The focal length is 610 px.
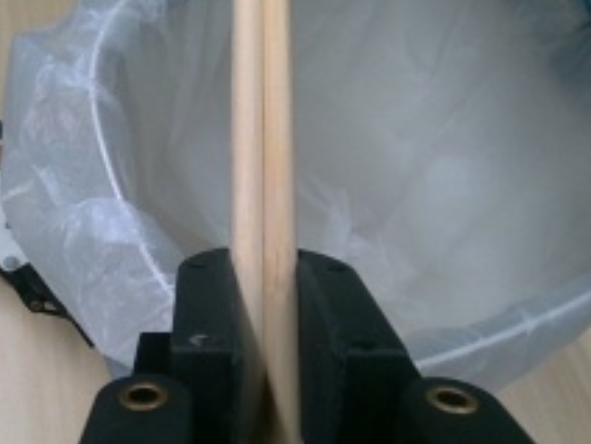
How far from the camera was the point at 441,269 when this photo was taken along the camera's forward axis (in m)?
0.378

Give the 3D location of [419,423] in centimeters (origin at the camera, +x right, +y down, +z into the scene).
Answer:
(1.3, 2.2, 6.7)

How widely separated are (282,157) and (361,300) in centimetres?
4.0

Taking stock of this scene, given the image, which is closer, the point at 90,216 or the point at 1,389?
the point at 90,216

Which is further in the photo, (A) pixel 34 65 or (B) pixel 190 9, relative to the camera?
(B) pixel 190 9

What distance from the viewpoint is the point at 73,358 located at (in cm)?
39.5

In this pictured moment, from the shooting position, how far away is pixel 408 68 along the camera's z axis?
345 millimetres

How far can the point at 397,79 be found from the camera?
0.352 metres

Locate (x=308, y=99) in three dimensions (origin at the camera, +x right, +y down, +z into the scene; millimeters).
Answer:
(6, -70, 357)

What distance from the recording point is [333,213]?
419 mm

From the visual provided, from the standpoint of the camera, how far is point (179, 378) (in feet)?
0.244

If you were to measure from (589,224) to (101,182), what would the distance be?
0.644ft

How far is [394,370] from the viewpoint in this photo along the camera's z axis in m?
0.076

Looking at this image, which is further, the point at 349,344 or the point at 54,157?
the point at 54,157

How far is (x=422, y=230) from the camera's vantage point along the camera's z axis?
389 mm

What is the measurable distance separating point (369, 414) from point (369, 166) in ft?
1.084

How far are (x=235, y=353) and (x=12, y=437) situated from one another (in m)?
0.359

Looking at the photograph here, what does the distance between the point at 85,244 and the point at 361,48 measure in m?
0.203

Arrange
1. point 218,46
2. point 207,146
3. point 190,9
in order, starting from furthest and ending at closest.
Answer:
point 207,146 → point 218,46 → point 190,9

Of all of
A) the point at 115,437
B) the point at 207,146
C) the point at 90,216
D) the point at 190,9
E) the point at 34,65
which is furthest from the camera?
the point at 207,146

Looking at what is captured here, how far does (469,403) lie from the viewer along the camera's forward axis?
7.2 centimetres

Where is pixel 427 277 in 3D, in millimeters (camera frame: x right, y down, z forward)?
(80, 35, 391)
